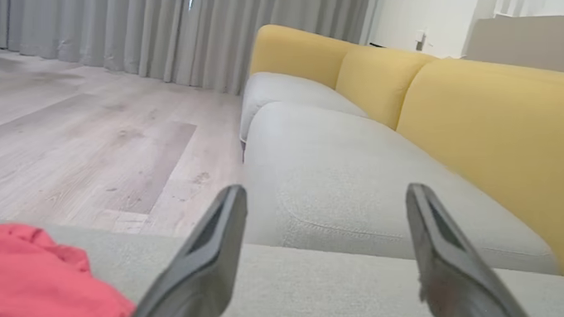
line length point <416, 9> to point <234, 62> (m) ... 1.69
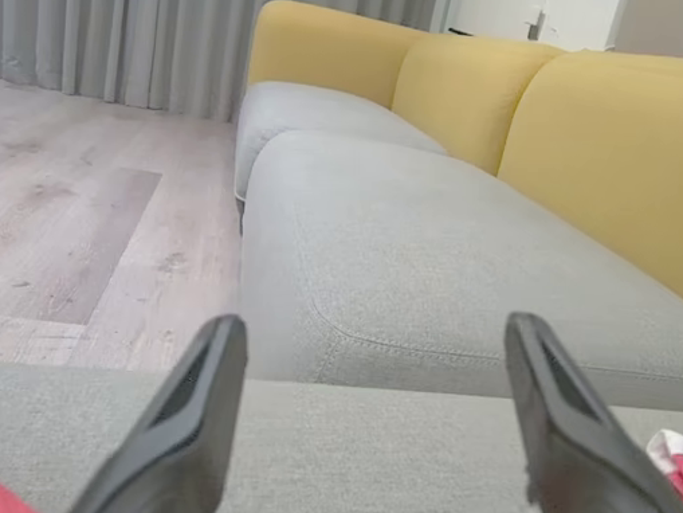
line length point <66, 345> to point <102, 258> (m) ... 0.41
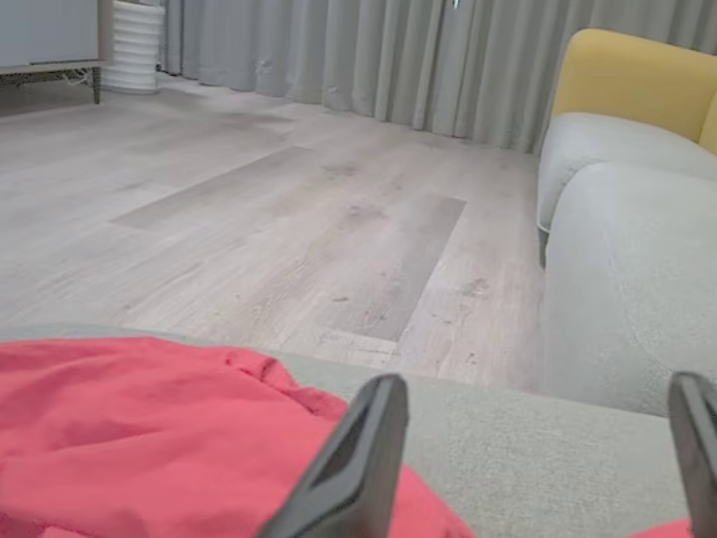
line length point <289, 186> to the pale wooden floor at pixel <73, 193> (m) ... 0.59
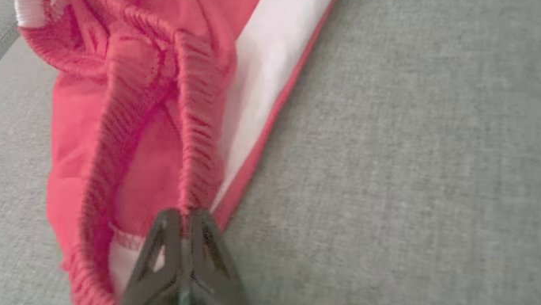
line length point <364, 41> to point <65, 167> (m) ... 0.12
